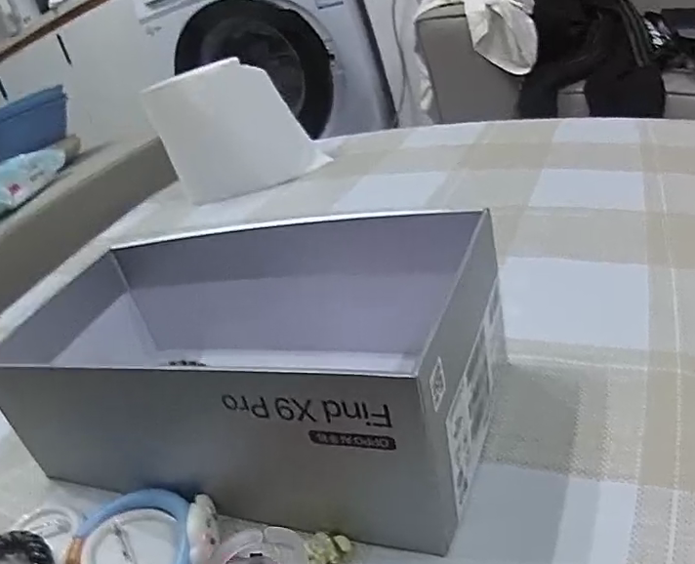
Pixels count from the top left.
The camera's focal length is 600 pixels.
Input: how much farther is pixel column 127, row 45 compared to pixel column 419, row 192
Use mm.
Output: The range offset of pixel column 127, row 45 beyond pixel column 419, row 192 is 1242 mm.
Input: Give me the range from the camera to pixel column 135, row 278. Use mm.
Output: The range from the camera to pixel column 135, row 278 is 285 mm.
Input: Looking at this photo, what's the depth of the grey box at column 237, row 436, in mm?
Output: The grey box at column 237, row 436 is at a depth of 163 mm.
Input: Need the camera-distance difference: pixel column 645, row 360 minus pixel column 459, row 339. Use mm.
Output: Taking pixel column 459, row 339 as the reference, pixel column 645, row 360 is farther away by 55 mm.
Input: How far does pixel column 541, row 354 lie from the point of view of this shot, in mm?
Output: Pixel column 541, row 354 lies at roughly 234 mm from the camera.
Input: the depth at pixel column 530, row 78, in mm?
Output: Relative to the camera, pixel column 530, row 78 sits at a depth of 1094 mm.
Input: What's the 3D distance pixel column 645, row 360 to the grey box at column 237, row 436, in mm?
Output: The real-world distance between pixel column 645, row 360 and the grey box at column 237, row 436 is approximately 159 mm.
